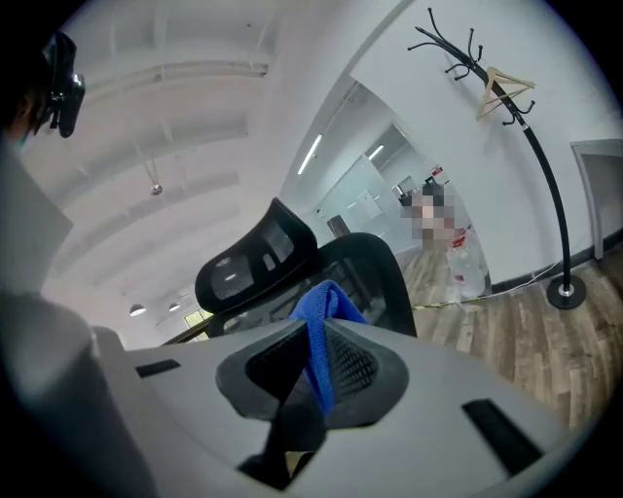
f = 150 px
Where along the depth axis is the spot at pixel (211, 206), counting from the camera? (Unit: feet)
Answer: 11 feet
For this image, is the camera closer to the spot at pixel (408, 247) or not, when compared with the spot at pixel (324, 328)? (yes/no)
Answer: no
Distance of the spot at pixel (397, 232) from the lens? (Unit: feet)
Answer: 10 feet
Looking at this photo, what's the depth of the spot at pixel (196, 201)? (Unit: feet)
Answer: 10 feet
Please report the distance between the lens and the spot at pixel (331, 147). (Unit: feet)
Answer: 10 feet
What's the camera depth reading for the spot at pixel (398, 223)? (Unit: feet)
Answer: 10 feet
